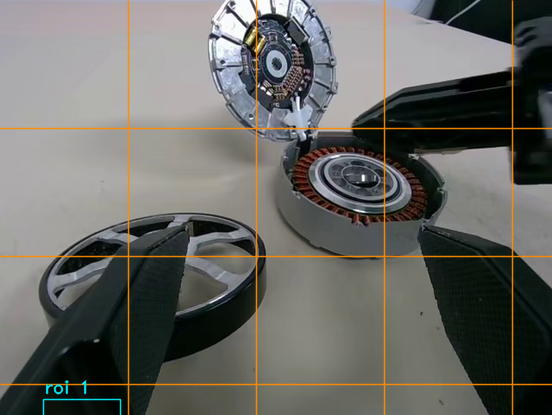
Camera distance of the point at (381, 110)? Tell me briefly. Roughly 17.0 centimeters.
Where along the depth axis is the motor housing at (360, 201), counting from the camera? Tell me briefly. 18.0 centimeters or so.
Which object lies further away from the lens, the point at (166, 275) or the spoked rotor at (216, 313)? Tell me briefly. It's the spoked rotor at (216, 313).
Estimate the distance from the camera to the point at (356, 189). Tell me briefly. Roughly 18.7 centimeters from the viewpoint.
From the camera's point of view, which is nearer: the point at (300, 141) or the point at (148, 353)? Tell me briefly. The point at (148, 353) is in front.
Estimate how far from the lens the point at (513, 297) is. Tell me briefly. Approximately 6.3 centimeters.
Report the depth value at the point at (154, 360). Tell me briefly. Close to 7.4 centimeters.
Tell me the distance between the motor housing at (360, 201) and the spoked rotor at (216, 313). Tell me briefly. Somewhere around 10.2 centimeters.
